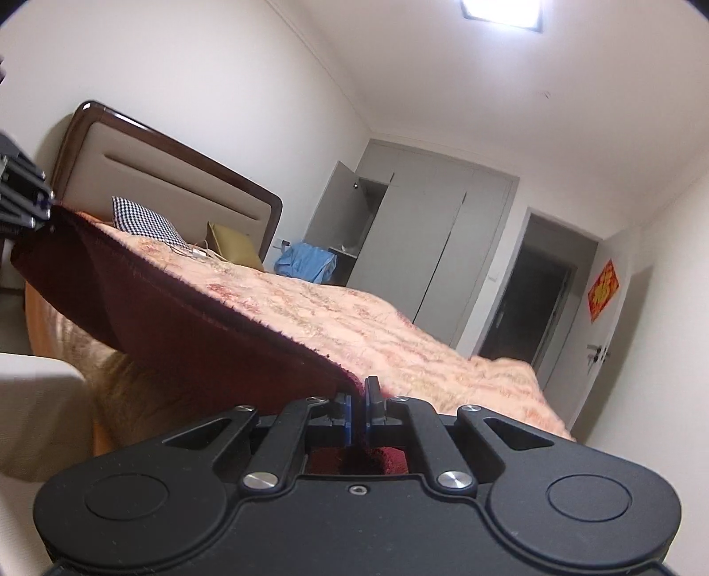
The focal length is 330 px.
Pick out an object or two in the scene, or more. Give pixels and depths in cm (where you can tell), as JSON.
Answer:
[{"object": "yellow-green cushion", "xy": [233, 246], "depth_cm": 199.6}, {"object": "checked pillow", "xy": [146, 221], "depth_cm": 128.4}, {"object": "hem", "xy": [186, 301]}, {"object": "brown headboard", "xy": [177, 177], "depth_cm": 165.8}]

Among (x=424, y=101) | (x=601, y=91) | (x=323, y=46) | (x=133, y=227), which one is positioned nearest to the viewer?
(x=133, y=227)

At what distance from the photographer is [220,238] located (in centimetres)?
193.1

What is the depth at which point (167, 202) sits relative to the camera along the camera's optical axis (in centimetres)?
163.8

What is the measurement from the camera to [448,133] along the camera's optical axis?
3.111 m

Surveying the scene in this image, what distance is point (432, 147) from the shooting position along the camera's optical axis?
325.5 centimetres

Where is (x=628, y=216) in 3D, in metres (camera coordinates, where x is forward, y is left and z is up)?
(2.360, -2.661, 0.867)

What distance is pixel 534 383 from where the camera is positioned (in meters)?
1.342

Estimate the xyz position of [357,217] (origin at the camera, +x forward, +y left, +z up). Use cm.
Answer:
(394.0, 1.2, 106.0)

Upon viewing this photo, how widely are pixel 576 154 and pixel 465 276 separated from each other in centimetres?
162.2

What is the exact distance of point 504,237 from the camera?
2909mm

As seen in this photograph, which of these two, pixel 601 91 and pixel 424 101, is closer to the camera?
pixel 601 91

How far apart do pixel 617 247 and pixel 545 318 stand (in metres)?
2.084

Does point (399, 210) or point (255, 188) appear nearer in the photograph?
point (255, 188)

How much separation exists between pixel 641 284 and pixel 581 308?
648mm

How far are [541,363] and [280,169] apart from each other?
12.358 feet

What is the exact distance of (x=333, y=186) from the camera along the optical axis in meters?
3.332

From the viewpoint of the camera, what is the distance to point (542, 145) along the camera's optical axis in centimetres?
245.6
